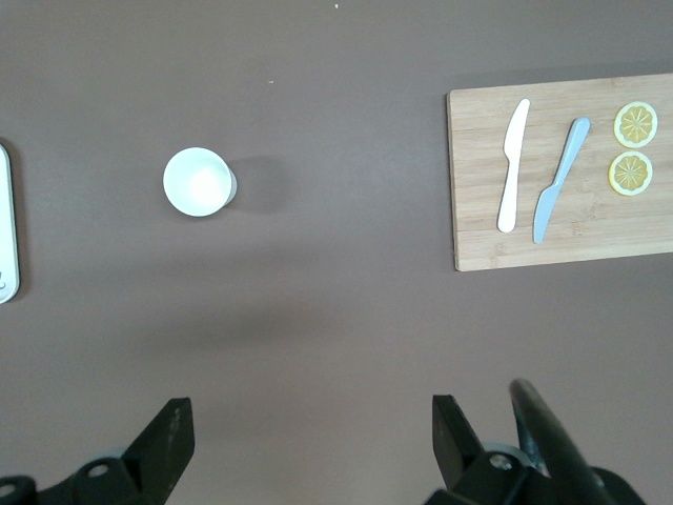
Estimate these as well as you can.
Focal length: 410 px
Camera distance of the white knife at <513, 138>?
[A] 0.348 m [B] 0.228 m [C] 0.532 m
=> C
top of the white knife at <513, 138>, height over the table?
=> 0.015 m
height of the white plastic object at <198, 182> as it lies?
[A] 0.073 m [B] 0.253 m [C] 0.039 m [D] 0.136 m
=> A
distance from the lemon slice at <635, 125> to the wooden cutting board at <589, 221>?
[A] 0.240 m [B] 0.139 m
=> B
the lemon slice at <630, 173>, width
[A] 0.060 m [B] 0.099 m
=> A
